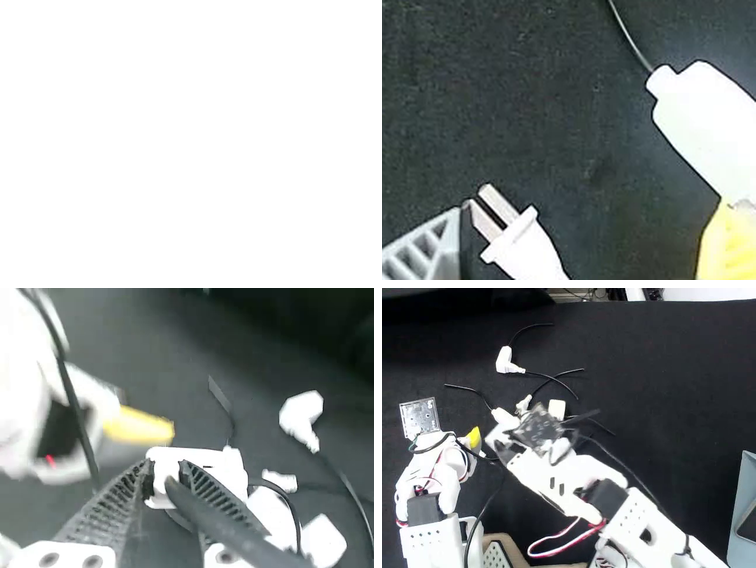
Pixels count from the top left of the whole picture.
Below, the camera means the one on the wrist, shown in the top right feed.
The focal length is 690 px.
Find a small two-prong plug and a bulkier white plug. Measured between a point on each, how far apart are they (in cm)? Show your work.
Small two-prong plug: pixel (524, 248), depth ≈ 22.3 cm
Bulkier white plug: pixel (720, 131), depth ≈ 22.6 cm
Offset across the image ≈ 7.4 cm
Depth offset = 22.6 - 22.3 = 0.3 cm
Distance = √(offset across the image² + depth offset²) = √(7.4² + 0.3²) = 7.4 cm
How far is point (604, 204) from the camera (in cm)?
24.0
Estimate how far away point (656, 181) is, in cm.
24.3
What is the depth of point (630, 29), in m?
0.265
